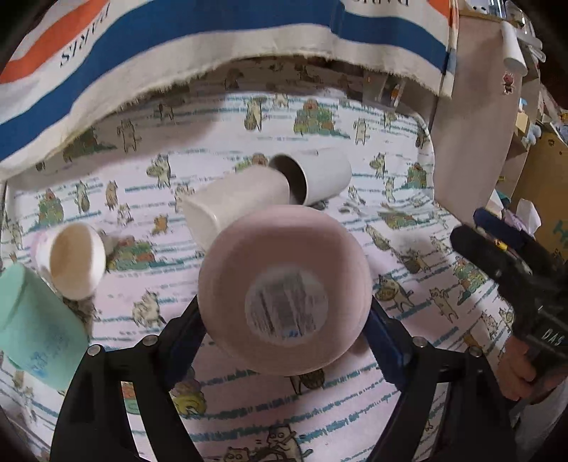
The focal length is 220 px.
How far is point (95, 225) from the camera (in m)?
0.24
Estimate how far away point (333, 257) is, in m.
0.09
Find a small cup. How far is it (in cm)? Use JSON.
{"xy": [316, 175], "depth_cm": 26.1}
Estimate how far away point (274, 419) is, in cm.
11.0
